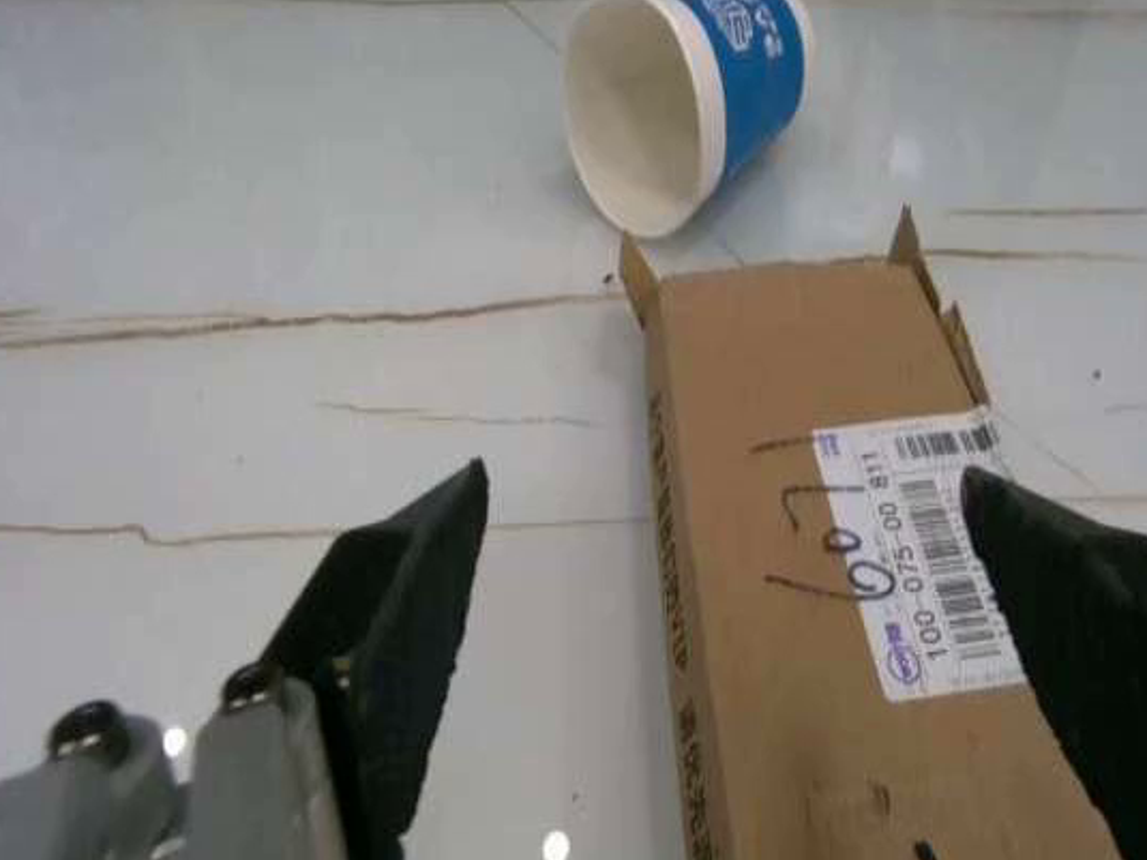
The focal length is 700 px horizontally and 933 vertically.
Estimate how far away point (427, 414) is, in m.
0.263
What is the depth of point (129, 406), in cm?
26.6
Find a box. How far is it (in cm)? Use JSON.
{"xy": [817, 779], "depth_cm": 15.1}
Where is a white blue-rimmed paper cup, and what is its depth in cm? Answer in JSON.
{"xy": [684, 76], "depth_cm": 29.9}
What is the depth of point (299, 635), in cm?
8.7
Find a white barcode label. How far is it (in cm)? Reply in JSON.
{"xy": [888, 455], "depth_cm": 20.3}
